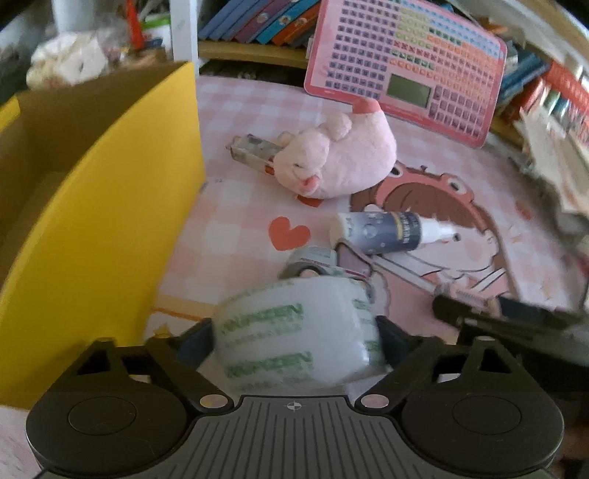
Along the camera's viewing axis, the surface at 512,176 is 14.1 inches out.
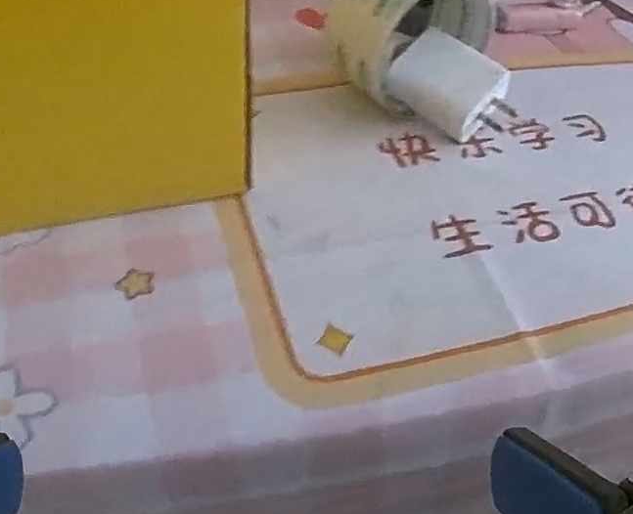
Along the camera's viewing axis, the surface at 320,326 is 11.2 inches out.
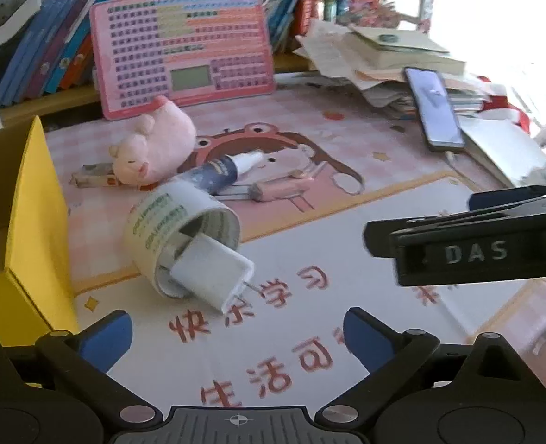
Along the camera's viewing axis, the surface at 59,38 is 18.8 inches out.
